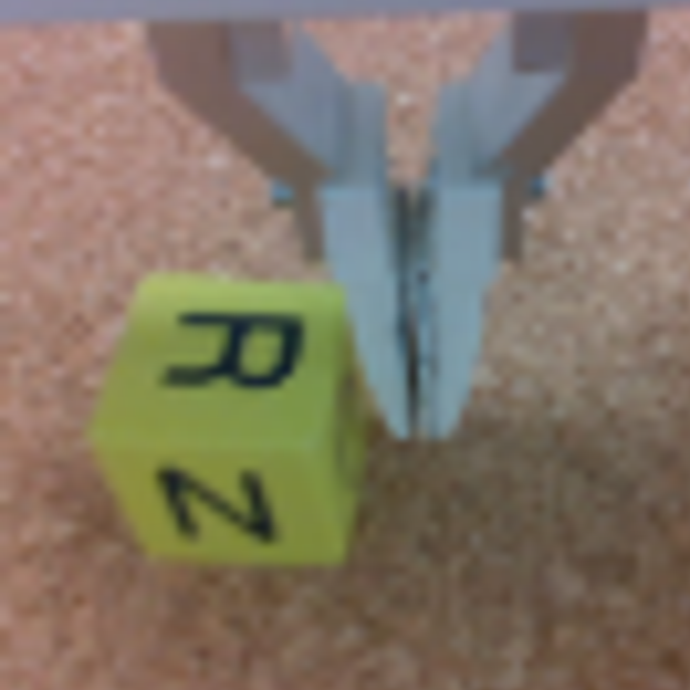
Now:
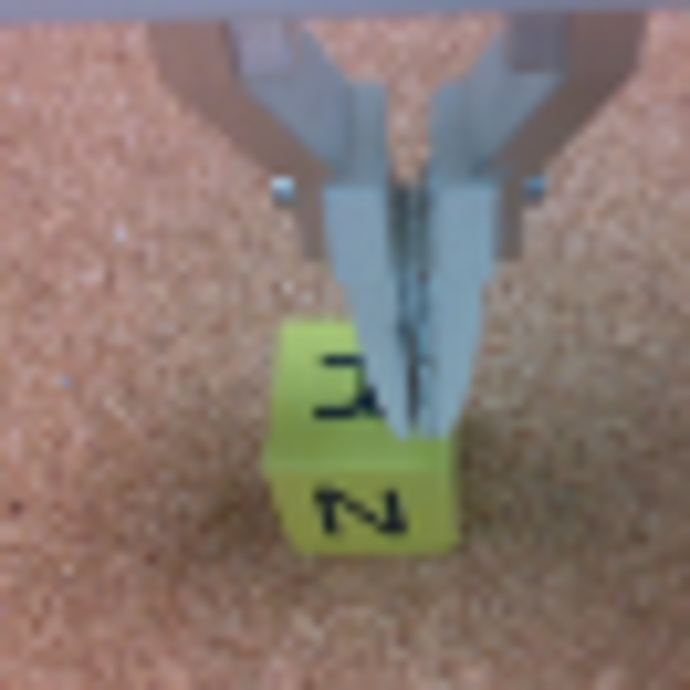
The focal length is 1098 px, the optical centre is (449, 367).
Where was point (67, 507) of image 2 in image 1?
out of view
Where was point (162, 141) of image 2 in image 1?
out of view
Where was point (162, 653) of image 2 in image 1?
out of view
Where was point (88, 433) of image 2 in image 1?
out of view
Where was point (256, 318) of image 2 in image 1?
out of view
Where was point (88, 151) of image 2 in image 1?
out of view
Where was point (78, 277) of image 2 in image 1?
out of view
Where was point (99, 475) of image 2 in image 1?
out of view
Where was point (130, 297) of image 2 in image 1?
out of view
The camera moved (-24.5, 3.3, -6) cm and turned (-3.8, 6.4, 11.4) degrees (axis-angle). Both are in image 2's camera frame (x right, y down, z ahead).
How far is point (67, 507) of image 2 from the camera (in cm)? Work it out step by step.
Same point in image 1: out of view, so can't triangulate
Estimated depth ≈ 24.0 cm
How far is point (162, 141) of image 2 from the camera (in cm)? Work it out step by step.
Same point in image 1: out of view, so can't triangulate
Estimated depth ≈ 30.4 cm
